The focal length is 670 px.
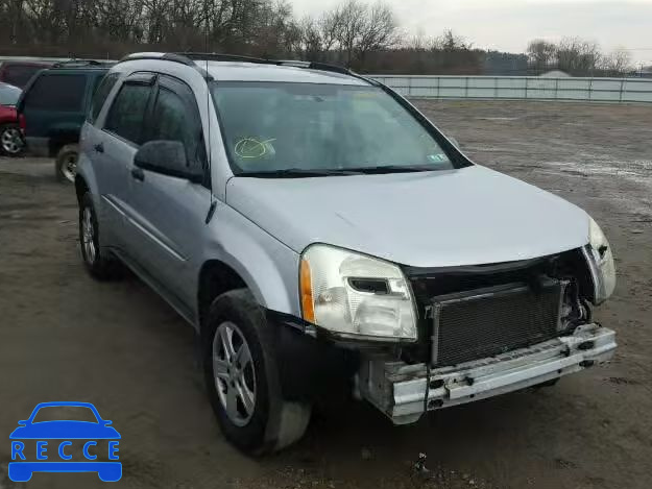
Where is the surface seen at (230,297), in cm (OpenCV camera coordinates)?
(-44, 24, 304)

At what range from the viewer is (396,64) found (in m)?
54.2

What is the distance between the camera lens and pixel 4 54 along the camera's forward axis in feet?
134

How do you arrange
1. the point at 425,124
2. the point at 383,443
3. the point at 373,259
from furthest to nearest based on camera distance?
1. the point at 425,124
2. the point at 383,443
3. the point at 373,259

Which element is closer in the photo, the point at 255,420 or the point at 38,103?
the point at 255,420

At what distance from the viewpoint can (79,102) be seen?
10.4 metres

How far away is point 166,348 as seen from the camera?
4.33 m

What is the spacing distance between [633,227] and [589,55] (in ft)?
258

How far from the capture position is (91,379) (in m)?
3.86

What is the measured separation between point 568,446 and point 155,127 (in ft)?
9.97

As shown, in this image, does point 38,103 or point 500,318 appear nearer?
point 500,318

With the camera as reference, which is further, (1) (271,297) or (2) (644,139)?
(2) (644,139)

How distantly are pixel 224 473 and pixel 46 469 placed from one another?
812mm

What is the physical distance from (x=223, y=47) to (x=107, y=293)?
53.6 meters

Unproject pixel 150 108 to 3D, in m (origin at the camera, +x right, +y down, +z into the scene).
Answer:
(-1.16, -0.90, 4.42)

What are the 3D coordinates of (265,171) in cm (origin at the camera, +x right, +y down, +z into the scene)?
(-32, -38, 349)

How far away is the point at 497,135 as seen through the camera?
2093cm

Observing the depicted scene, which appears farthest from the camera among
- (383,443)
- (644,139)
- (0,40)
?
(0,40)

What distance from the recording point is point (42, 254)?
6.43 meters

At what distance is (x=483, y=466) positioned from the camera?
10.2 feet

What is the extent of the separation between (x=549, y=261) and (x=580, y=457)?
1000 mm

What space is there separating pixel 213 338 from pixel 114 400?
80 centimetres

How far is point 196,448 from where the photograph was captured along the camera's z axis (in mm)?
3212
